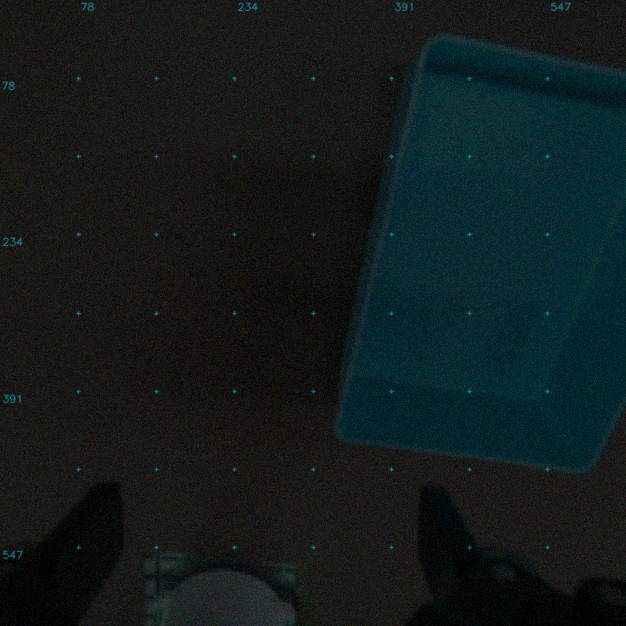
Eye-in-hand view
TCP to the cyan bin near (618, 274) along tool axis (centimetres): 28.9
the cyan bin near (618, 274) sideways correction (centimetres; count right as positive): 29.0
